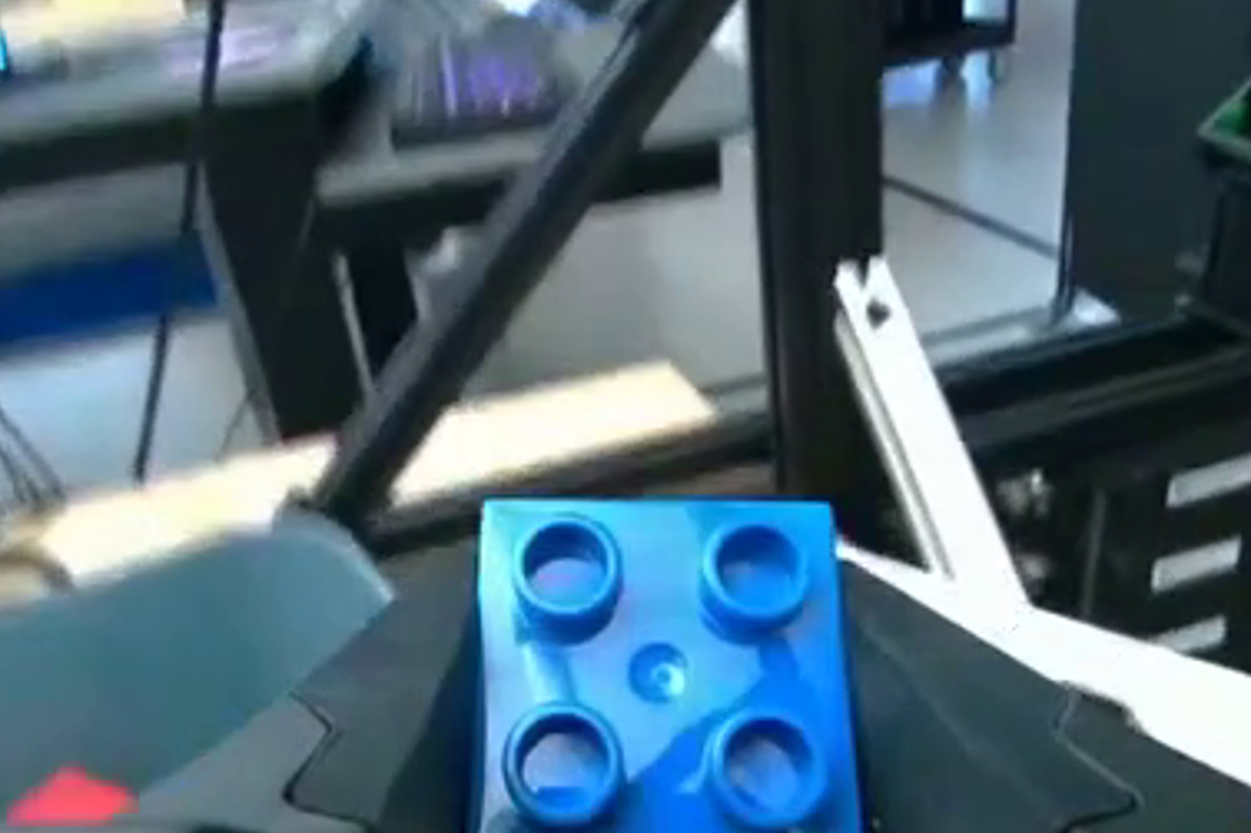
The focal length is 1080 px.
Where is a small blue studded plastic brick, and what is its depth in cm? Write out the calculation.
Position in the image: (665, 731)
Endpoints: (486, 688), (844, 688)
Size in the image = 844 - 486 = 358 px
Actual size ≈ 3.0 cm
Distance from the camera = focal length · actual size / size in the image = 1080 · 3.0 / 358 = 9.1 cm
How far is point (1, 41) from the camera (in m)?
0.821
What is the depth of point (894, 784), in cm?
8.1
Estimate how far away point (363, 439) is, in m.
0.354
